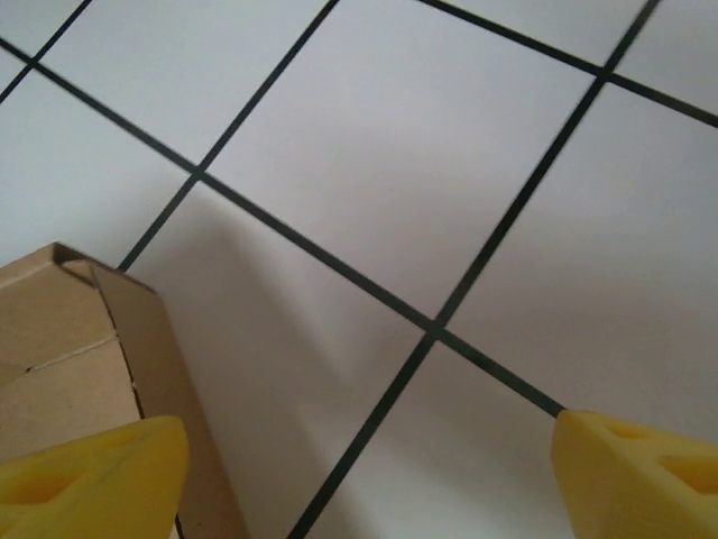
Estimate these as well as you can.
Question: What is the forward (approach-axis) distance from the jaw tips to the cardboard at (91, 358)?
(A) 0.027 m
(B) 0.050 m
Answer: B

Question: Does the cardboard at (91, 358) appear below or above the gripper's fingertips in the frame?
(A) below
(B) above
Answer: B

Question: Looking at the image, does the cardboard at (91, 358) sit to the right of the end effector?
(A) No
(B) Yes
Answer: A

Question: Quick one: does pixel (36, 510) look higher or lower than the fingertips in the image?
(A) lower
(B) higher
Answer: A

